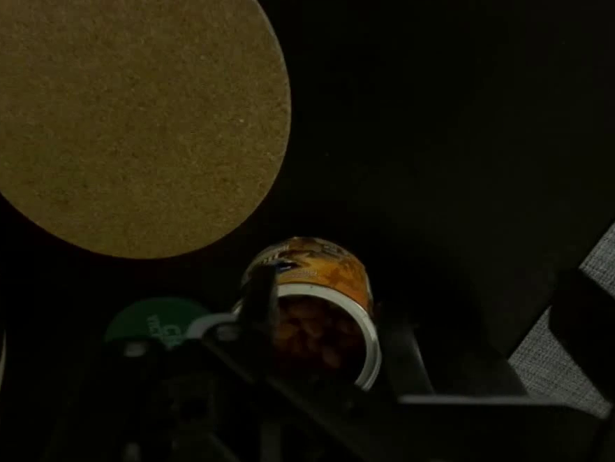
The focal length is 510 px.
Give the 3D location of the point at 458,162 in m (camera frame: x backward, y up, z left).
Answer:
(-0.290, 0.039, -0.086)

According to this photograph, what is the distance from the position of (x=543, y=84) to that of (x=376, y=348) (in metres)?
0.166

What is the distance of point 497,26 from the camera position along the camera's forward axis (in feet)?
0.859

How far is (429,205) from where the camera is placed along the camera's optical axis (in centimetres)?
30.0

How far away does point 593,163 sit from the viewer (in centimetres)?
28.6

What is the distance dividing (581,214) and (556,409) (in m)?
0.238

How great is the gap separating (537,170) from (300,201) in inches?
5.38

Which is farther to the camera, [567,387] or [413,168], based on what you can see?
[567,387]

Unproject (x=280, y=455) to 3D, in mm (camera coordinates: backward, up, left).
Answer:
(-100, -44, 5)

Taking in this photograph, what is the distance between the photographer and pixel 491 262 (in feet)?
1.025

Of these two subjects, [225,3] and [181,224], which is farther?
[181,224]

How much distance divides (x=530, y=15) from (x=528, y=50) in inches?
0.68

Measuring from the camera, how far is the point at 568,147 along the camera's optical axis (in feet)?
0.932

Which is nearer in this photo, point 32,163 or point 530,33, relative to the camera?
point 530,33

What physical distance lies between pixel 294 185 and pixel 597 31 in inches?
7.01

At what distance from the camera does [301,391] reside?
89 millimetres

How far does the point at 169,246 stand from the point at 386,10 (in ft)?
0.596

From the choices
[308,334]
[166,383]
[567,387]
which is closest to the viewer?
[166,383]

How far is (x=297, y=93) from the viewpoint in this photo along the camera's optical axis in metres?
0.279

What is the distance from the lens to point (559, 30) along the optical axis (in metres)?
0.261

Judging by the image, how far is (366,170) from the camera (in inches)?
11.56

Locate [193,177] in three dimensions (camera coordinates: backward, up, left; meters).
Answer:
(-0.295, 0.031, 0.066)

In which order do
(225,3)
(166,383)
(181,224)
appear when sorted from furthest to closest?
(181,224) → (225,3) → (166,383)
